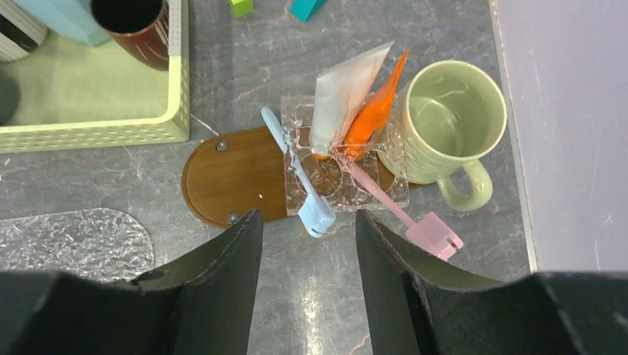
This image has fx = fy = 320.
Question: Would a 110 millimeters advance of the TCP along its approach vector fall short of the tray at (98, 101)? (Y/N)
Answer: Y

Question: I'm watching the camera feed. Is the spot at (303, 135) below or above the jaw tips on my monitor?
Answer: above

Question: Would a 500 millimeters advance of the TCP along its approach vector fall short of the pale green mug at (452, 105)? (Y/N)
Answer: N

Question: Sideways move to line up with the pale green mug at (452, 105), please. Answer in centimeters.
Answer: right: 15.1

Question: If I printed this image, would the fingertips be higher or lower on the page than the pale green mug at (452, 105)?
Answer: lower

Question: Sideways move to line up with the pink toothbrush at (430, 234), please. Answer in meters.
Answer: right: 0.065

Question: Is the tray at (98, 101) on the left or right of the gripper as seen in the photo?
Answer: left

